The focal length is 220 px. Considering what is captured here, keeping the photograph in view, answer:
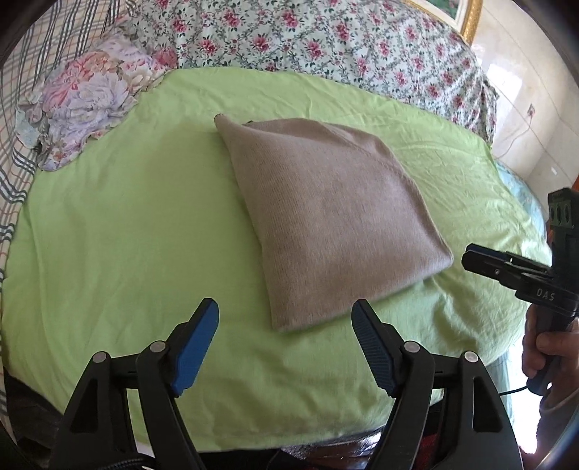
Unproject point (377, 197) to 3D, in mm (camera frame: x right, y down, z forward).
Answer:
(107, -50, 240)

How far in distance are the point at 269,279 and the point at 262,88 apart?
47.6 centimetres

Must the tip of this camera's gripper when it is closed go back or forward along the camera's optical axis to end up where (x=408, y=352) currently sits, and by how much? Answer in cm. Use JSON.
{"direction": "back", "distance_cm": 6.6}

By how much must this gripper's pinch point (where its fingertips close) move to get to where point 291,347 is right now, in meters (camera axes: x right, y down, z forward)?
(0.005, 0.055, 0.039)

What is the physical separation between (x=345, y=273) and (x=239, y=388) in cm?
13.3

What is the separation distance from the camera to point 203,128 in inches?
13.39

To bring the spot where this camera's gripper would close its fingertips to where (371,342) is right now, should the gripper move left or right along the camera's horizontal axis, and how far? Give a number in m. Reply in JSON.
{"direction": "right", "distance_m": 0.037}

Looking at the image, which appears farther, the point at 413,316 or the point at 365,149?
the point at 365,149

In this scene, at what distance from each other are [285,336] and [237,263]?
0.080 meters

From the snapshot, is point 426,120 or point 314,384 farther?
point 426,120

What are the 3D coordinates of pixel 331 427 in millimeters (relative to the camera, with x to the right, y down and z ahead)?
(40, 163, 139)

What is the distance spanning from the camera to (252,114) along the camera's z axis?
0.391m

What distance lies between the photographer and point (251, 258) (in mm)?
211

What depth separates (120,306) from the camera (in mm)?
156

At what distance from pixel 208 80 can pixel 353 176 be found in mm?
456

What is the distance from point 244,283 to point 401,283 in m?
0.153

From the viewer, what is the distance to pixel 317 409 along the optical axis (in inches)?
5.75

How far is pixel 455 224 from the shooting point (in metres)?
0.308

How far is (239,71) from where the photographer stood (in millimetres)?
455

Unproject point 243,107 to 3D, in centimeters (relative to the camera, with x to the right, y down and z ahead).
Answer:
(-8.7, -27.4, 39.5)

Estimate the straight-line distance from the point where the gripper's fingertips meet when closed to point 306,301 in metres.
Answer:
0.039

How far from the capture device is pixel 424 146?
0.451 meters

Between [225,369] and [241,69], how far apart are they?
25.47 inches

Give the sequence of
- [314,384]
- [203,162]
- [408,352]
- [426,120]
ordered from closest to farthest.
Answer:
[408,352] < [314,384] < [203,162] < [426,120]

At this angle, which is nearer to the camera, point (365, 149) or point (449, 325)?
point (449, 325)

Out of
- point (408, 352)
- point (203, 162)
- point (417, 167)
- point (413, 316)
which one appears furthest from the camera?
point (417, 167)

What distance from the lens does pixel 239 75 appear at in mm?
448
